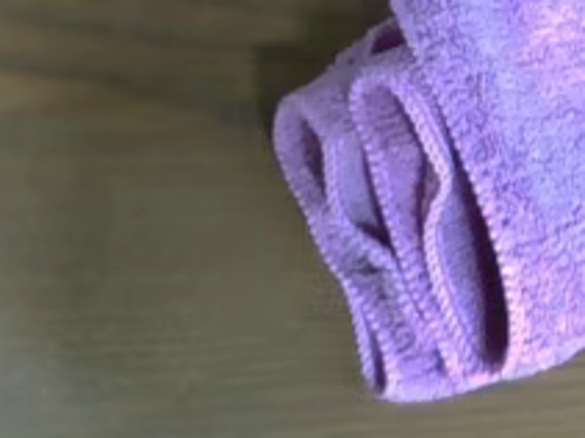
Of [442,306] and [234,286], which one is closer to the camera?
[442,306]

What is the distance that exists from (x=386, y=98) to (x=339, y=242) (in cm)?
4.4

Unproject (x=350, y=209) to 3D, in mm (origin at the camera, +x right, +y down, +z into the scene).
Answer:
(15, -3, 235)

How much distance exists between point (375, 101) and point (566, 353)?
0.249 ft

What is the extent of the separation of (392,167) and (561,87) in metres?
0.050

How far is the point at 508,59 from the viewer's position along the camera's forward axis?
0.229 metres

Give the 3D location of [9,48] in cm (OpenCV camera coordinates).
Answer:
(-7.9, -4.7, 24.4)

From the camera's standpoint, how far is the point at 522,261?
8.22 inches

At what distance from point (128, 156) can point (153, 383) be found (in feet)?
0.206

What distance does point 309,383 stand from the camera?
254mm

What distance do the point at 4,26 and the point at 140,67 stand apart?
39 mm

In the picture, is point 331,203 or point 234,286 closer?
point 331,203

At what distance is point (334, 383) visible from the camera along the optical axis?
0.256 meters

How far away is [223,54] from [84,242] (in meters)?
0.069

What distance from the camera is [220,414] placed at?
245 millimetres

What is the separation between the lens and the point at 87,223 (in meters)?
0.243

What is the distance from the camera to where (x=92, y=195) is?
245 mm

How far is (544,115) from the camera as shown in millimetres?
232

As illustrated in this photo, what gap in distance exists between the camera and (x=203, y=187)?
0.834 ft

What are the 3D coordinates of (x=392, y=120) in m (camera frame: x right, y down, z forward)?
(0.025, -0.025, 0.228)

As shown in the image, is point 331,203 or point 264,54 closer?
point 331,203
